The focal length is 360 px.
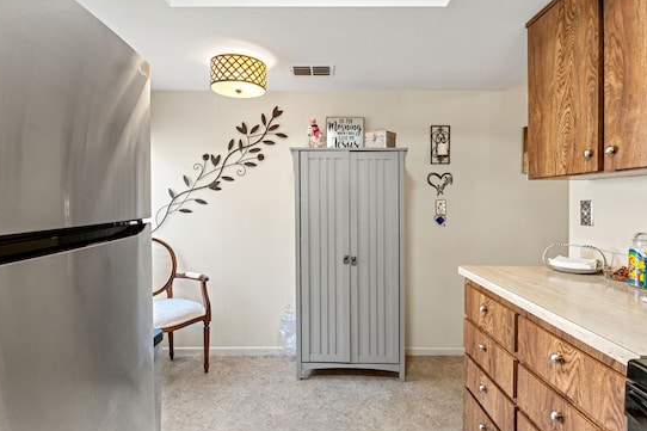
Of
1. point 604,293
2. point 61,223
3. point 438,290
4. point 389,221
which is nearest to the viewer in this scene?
point 61,223

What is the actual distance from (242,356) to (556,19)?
318cm

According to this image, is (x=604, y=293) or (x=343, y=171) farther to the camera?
(x=343, y=171)

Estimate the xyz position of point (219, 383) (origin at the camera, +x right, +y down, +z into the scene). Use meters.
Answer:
(-0.77, 1.24, 2.68)

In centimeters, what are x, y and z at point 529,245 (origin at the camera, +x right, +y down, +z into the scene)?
(183, 26, 315)

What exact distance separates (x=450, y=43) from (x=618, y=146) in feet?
3.83

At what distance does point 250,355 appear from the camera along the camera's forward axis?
3.17 metres

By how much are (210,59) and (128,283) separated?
2.00 meters

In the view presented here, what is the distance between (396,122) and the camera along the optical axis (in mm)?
3086

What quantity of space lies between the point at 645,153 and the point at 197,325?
3.20 m

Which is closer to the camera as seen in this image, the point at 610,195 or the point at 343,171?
the point at 610,195

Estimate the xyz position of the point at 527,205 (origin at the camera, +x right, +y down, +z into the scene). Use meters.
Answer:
(1.80, -0.09, 3.12)

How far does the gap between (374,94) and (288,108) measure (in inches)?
29.8

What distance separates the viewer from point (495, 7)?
169 centimetres

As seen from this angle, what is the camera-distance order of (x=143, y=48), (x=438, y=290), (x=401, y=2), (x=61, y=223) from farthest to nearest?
(x=438, y=290) → (x=143, y=48) → (x=401, y=2) → (x=61, y=223)

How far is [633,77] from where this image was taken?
1.23 meters

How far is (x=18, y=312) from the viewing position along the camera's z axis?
0.49 metres

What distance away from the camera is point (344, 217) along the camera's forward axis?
267 centimetres

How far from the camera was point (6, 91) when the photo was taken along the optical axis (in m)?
0.45

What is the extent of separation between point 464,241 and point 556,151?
1568 mm

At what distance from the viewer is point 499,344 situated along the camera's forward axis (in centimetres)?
154

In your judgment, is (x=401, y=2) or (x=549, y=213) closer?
(x=401, y=2)

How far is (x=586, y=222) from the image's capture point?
1905 millimetres
